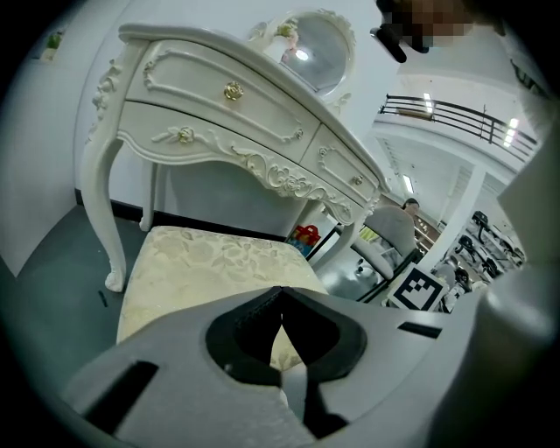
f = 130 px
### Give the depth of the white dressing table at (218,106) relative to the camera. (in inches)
6.6

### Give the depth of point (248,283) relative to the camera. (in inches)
7.2

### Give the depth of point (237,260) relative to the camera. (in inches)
8.3

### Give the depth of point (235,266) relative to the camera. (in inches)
7.8

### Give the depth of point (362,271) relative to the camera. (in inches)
59.2

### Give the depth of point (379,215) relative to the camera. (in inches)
35.4

